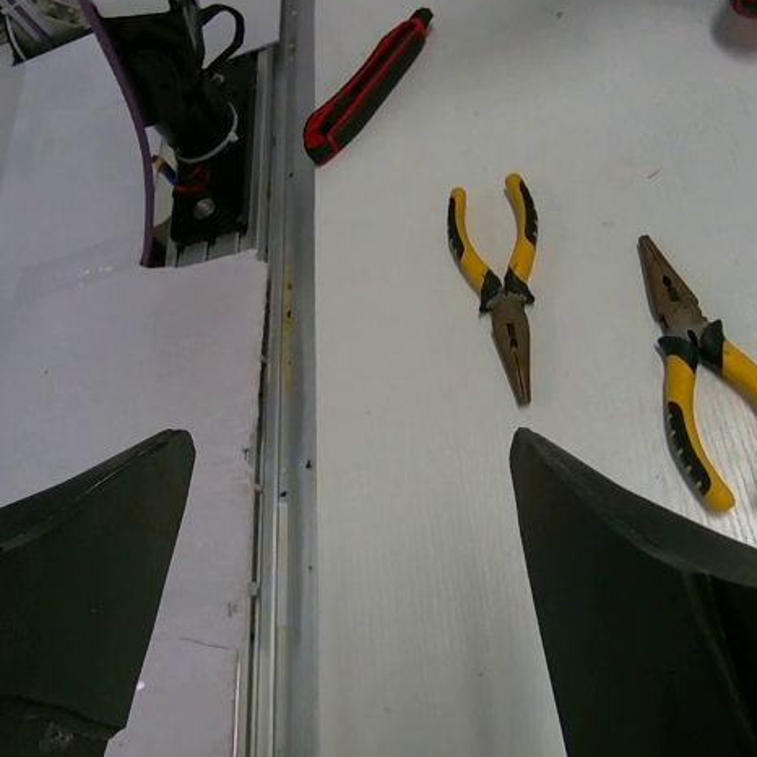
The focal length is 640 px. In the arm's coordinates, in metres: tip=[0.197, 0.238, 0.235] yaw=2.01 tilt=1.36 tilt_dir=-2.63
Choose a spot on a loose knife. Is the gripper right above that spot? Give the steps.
Loose knife: at (367, 83)
Spot straight below the gripper: (501, 584)
Offset right in the picture ≈ -0.072 m
Offset up in the picture ≈ 0.383 m
Picture right, in the arm's axes = (cos(yaw), sin(yaw)) = (cos(2.01), sin(2.01)) = (-0.425, 0.905)
Picture up, in the arm's axes = (-sin(yaw), cos(yaw)) = (-0.905, -0.425)
Move = offset right · picture right + offset up · picture up = -0.072 · (-0.425, 0.905) + 0.383 · (-0.905, -0.425) = (-0.316, -0.228) m
Goal = tip + move = (0.197, 0.238) + (-0.316, -0.228) = (-0.119, 0.010) m
Length of the move = √((-0.316)² + (-0.228)²) = 0.390 m
Lined up (within 0.02 m)? 0.390 ≥ 0.02, so no
